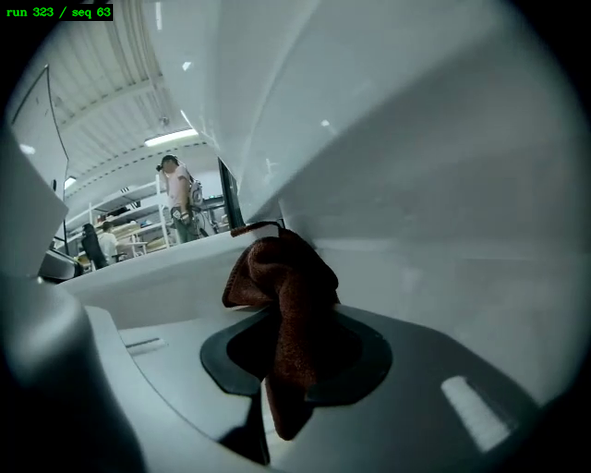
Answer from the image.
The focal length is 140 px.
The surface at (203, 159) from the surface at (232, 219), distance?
~3.5 meters

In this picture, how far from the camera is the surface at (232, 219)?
It's about 0.7 meters away.

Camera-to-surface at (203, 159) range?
2.9 meters, roughly.

